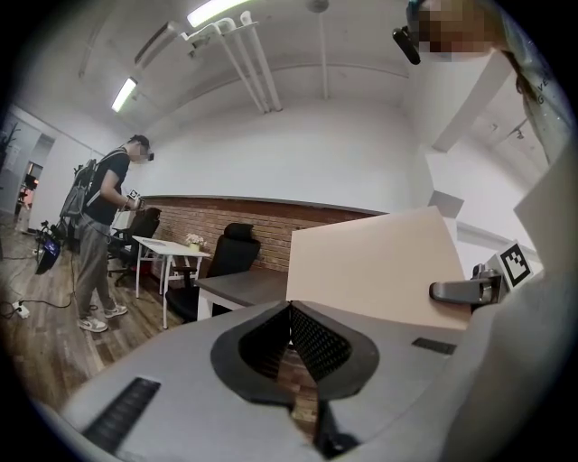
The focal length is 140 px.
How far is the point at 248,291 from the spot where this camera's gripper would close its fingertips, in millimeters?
585

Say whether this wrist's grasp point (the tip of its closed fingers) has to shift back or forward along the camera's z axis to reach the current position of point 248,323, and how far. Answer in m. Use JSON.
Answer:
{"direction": "back", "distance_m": 0.039}

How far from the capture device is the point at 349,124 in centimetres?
125.8

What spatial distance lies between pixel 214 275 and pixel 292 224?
0.915 m

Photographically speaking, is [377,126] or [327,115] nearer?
[377,126]

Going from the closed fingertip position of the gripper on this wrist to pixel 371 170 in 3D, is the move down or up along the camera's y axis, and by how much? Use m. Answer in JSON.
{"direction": "up", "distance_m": 0.628}

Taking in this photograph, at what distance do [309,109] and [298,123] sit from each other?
30.6 cm

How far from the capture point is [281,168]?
1.322 metres

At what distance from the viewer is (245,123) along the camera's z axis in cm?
158.9

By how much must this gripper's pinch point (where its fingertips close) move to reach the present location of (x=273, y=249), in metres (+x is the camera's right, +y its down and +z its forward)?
(-0.171, 0.126, 1.206)

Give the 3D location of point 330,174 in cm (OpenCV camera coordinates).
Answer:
(37.8, -53.5, 120.4)

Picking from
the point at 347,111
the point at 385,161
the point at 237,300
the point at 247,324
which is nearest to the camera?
the point at 247,324

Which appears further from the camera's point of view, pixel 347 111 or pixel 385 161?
pixel 347 111

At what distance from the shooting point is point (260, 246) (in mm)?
1217

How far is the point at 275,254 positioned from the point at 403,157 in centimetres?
165.7

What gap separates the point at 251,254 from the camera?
3.952 ft

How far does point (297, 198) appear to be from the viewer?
1.227m

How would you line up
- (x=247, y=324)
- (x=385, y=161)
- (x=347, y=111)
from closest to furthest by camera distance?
(x=247, y=324), (x=385, y=161), (x=347, y=111)

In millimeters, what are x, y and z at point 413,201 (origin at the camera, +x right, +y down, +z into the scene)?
(1135, -273, 991)

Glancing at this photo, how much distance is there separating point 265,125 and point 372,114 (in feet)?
4.513

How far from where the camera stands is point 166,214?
180.3 centimetres

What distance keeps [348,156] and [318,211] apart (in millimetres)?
638

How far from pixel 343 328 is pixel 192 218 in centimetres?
207.9

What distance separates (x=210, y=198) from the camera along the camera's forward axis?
1.539m

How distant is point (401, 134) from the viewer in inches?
43.57

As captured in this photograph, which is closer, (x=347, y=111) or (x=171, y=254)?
(x=171, y=254)

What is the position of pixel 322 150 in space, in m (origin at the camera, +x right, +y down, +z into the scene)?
(0.339, -0.835, 1.264)
